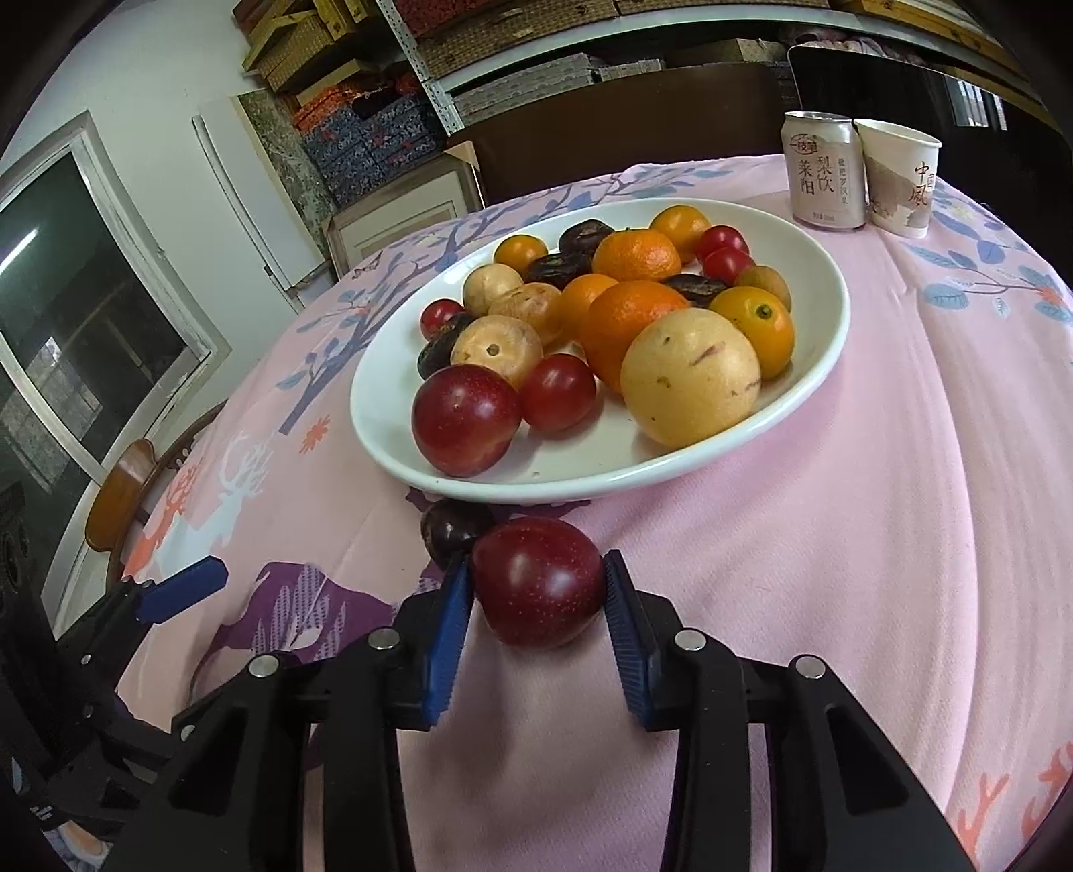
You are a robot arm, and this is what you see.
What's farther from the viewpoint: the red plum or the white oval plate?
the white oval plate

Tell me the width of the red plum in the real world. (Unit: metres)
approx. 0.035 m

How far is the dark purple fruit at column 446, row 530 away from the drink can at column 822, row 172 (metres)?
approx. 0.322 m

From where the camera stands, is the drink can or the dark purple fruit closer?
the dark purple fruit

